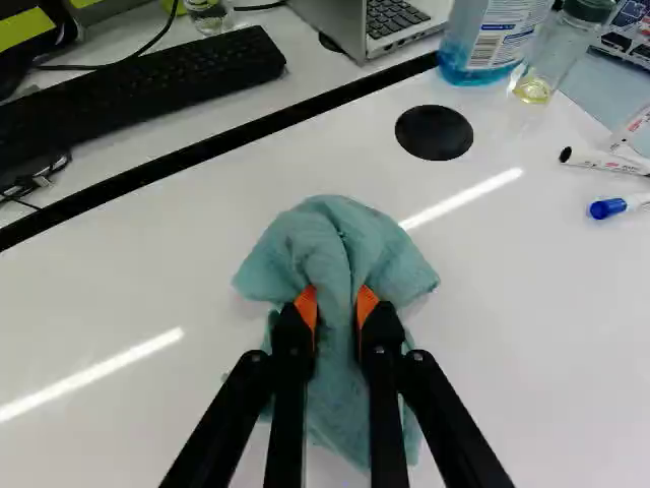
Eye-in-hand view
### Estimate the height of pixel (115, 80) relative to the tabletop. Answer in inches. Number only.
1.2

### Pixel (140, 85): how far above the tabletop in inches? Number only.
1.1

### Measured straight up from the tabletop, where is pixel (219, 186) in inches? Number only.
0.0

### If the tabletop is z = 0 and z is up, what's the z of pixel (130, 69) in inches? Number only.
1.1

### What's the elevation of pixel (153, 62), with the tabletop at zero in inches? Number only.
1.1

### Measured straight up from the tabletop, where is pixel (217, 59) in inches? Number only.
1.1

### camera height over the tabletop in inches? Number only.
8.4

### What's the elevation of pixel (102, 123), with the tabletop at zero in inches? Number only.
0.7

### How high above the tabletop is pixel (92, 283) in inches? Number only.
0.0

